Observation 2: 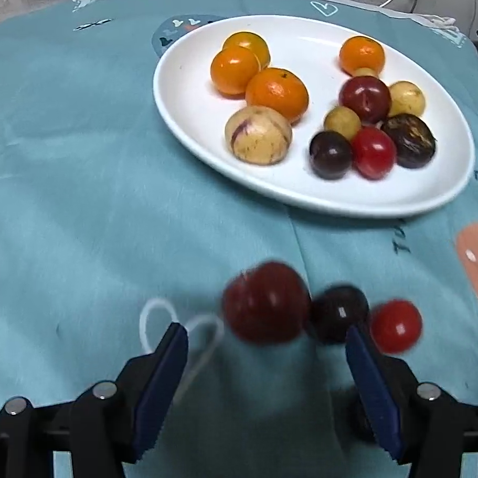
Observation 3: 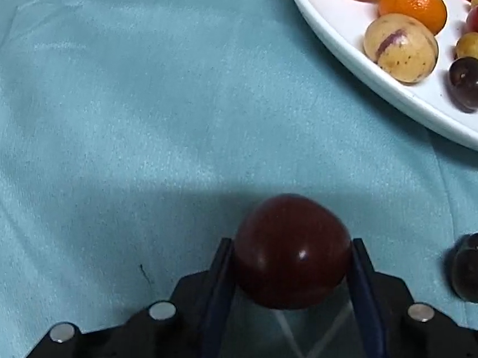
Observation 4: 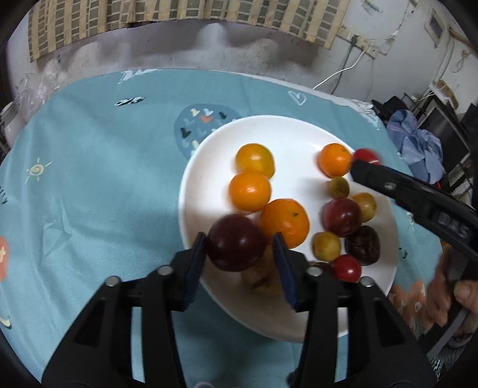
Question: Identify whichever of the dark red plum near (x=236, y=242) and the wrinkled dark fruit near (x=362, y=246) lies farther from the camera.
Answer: The wrinkled dark fruit

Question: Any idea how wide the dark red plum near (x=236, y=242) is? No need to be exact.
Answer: About 4 centimetres

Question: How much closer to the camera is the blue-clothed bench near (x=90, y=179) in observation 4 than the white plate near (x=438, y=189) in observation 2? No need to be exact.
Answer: 4 centimetres

